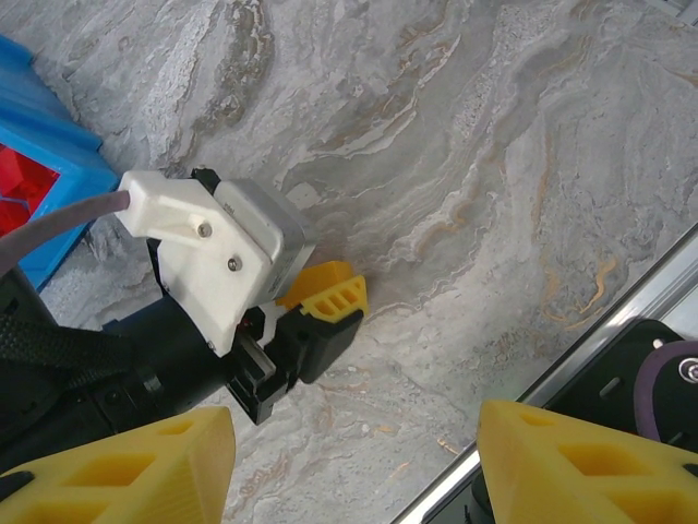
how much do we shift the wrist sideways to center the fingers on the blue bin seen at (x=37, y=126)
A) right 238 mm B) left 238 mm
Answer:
B)
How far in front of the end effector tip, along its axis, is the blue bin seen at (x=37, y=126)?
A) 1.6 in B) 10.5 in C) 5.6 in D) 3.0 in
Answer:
B)
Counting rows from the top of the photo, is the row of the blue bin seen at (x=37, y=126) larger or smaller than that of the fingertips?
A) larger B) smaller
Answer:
B)
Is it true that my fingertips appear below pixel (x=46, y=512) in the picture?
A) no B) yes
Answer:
A)
